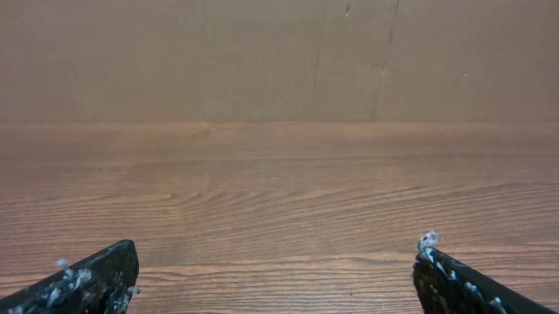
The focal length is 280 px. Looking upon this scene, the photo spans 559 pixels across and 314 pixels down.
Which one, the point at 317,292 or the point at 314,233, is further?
the point at 314,233

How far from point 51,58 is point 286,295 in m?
0.59

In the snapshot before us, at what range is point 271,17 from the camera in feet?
1.75

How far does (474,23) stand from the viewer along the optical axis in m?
0.58

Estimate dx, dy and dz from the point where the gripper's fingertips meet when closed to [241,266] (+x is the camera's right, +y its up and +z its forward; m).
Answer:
(-0.039, -0.080, 0.200)

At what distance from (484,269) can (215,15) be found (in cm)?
55.9

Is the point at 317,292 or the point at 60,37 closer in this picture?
the point at 317,292

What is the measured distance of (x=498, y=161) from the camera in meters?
0.51

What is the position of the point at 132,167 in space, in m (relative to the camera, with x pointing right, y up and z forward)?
(-0.234, -0.015, 0.447)

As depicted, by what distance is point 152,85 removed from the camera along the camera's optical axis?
1.868 feet

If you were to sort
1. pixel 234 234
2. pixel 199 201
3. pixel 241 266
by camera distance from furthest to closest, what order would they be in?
pixel 199 201 > pixel 234 234 > pixel 241 266

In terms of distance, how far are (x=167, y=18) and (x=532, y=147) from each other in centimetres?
75.9

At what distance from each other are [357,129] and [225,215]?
36.9cm

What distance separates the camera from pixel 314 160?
1.611 ft

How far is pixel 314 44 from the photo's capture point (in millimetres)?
567

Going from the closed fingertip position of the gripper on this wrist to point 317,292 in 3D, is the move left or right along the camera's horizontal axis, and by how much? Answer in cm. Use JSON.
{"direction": "right", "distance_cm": 3.7}

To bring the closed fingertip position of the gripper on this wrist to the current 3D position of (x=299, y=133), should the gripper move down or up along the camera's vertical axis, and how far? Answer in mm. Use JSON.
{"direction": "up", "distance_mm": 85}

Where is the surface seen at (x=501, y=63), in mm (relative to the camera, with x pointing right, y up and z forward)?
(498, 213, 631)

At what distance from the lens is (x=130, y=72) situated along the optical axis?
1.814 feet

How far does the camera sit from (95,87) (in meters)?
0.56

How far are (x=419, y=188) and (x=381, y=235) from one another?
134mm

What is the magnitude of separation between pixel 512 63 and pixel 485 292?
781mm

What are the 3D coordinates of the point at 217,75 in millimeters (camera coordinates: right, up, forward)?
(-126, 167, 575)

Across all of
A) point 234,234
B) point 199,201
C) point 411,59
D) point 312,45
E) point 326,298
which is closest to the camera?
point 326,298

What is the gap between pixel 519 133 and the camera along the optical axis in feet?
2.08

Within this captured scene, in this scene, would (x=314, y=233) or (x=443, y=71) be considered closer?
(x=314, y=233)

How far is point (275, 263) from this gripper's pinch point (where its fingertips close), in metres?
0.22
